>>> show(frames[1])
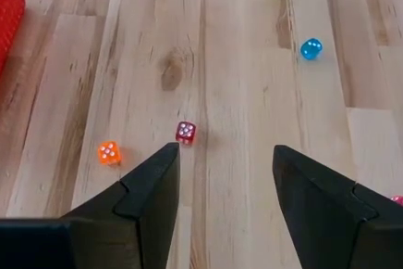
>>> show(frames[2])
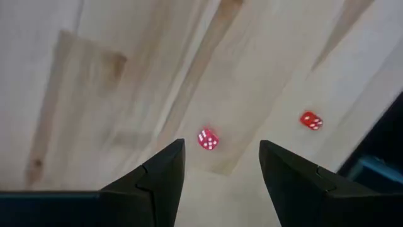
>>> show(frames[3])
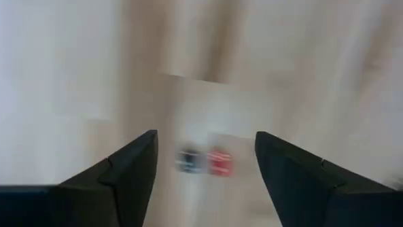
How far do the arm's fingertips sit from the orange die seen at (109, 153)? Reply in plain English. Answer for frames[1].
The gap is 13.9 centimeters.
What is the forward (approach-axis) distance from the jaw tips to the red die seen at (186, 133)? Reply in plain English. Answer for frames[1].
Around 11.8 centimeters forward.
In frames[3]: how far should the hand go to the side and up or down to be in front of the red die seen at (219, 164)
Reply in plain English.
Slide 1.7 centimeters to the right and 5.3 centimeters down.
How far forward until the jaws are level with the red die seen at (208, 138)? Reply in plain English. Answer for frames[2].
About 7.5 centimeters, forward only.
